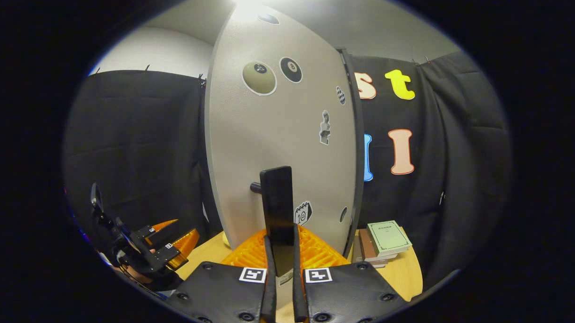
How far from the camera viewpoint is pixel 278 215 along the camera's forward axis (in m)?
0.114

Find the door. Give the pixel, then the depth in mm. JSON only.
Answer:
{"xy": [280, 132], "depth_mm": 154}

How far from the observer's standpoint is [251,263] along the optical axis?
7.6cm

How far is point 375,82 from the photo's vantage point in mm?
699

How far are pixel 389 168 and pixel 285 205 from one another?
0.873 m

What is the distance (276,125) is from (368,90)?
2.864 feet

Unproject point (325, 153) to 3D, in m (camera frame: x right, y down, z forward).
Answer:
(0.057, -0.014, 0.222)

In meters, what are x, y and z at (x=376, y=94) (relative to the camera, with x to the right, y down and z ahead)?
(0.540, -0.459, 0.713)

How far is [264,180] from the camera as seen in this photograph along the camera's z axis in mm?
109

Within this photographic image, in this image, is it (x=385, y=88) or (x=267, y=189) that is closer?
(x=267, y=189)

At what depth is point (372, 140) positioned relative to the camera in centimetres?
75.9

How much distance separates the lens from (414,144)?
2.219ft

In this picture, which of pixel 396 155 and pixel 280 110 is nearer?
pixel 280 110

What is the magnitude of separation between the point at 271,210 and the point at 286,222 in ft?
0.076

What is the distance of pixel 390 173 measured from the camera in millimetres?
748

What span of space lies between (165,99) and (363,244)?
52.71 inches

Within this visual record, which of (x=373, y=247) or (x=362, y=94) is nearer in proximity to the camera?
(x=373, y=247)

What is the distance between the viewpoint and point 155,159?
0.614 meters
